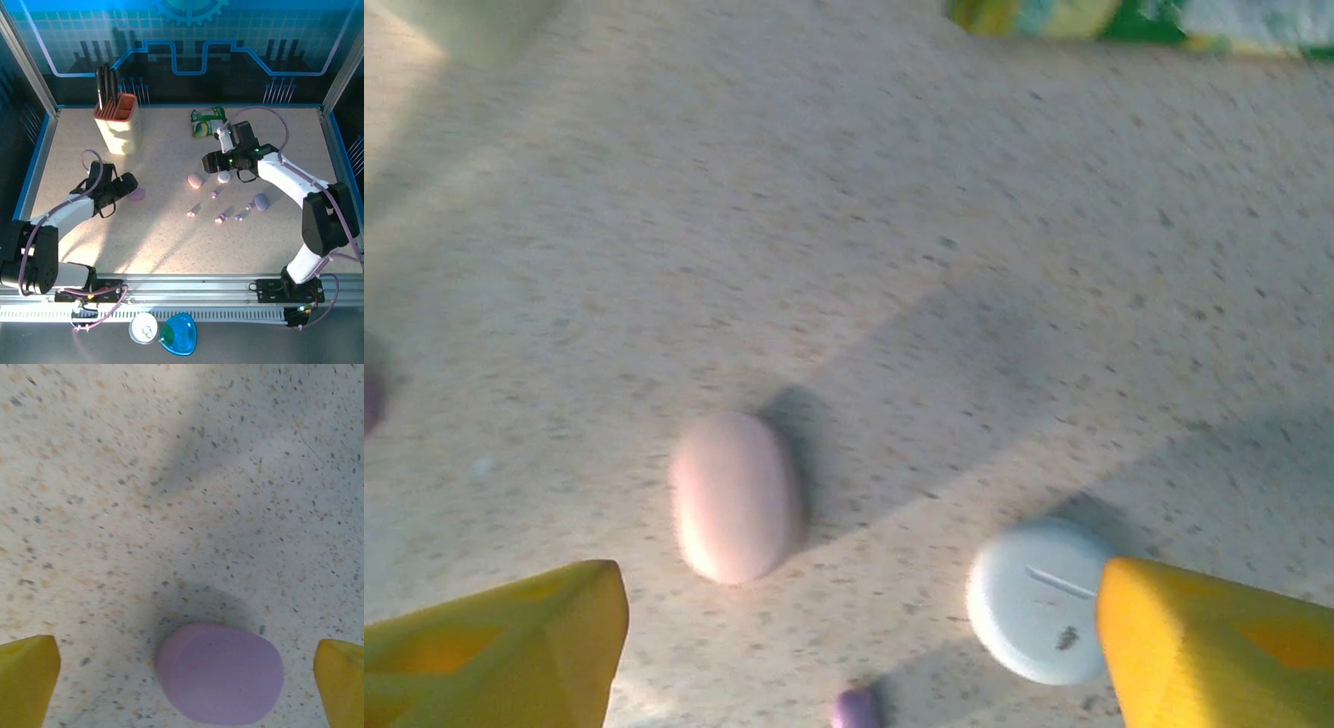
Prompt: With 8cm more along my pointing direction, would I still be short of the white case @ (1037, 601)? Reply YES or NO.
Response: NO.

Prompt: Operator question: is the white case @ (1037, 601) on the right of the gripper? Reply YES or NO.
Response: YES.

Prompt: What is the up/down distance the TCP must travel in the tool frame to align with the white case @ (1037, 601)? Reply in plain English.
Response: In the tool frame, the up-or-down offset from the tool line to the white case @ (1037, 601) is 6.9cm down.

